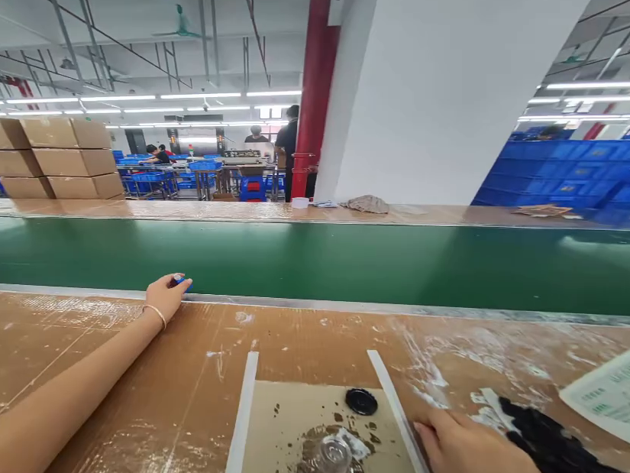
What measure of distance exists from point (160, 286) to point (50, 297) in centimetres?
28.4

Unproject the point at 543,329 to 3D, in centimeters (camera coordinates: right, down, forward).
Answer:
(38.1, 21.6, 51.2)

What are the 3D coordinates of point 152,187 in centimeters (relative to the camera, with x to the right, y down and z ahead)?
(-294.0, -122.9, 403.3)

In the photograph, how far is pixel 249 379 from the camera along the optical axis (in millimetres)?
291

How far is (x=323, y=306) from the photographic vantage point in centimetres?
48.5

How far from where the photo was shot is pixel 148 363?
0.282 m

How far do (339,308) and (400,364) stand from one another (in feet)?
0.497

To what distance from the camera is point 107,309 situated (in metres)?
0.376

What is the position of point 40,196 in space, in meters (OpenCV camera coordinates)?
(-1.994, -0.423, 1.404)

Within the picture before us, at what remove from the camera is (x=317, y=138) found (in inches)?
76.57

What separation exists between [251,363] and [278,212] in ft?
3.200

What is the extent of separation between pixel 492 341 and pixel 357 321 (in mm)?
206

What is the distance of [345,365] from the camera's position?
34.6cm

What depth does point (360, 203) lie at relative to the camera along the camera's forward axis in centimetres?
132.5

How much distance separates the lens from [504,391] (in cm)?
35.8

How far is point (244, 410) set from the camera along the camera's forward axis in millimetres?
249
